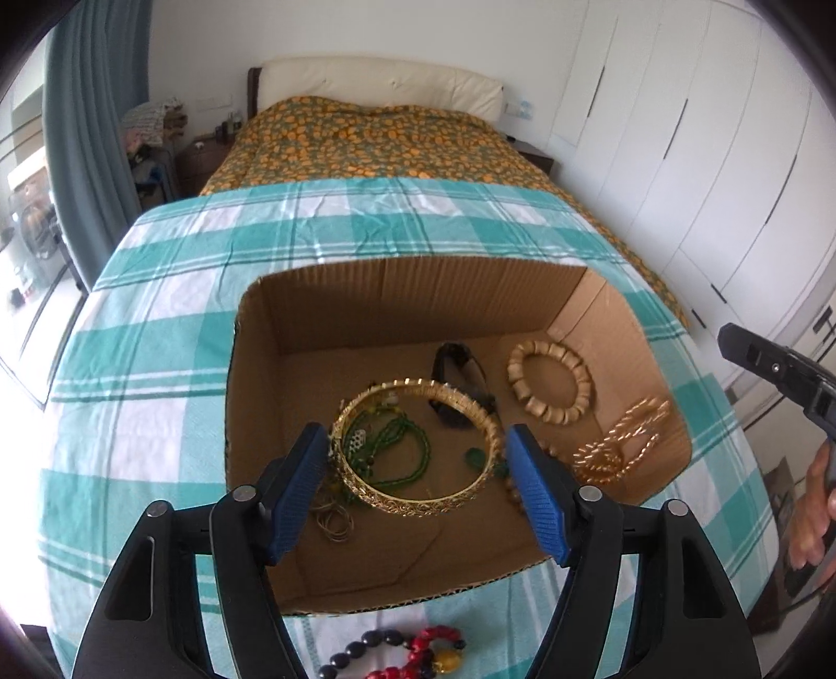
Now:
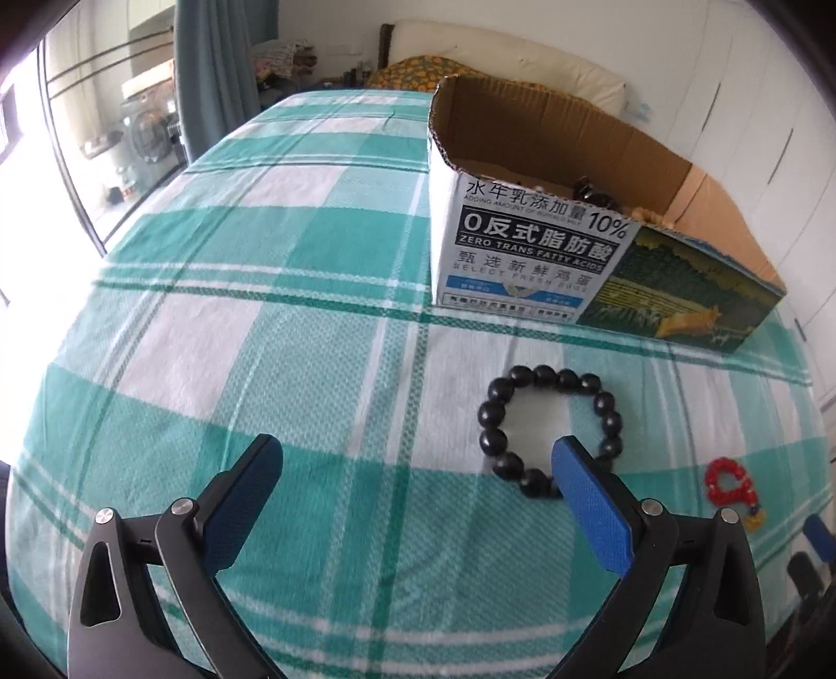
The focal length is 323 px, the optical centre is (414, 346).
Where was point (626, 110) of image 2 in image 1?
[506, 113]
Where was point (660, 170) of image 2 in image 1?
[544, 289]
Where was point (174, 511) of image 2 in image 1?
on the gripper
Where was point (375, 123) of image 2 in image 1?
[211, 284]
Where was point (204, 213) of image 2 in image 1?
[88, 485]
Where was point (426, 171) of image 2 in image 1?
hidden
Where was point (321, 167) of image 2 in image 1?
[163, 403]
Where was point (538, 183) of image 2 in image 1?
[392, 357]
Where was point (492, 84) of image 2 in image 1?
[308, 274]
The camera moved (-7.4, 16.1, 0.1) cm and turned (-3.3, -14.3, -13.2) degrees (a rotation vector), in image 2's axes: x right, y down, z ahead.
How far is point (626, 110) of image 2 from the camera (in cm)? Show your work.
Same point in image 1: (506, 113)
Lens distortion: too large to triangulate
Estimated depth ≈ 161.1 cm
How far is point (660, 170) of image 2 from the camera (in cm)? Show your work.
Same point in image 1: (544, 289)
Lens distortion: too large to triangulate
Estimated depth ≈ 23.5 cm
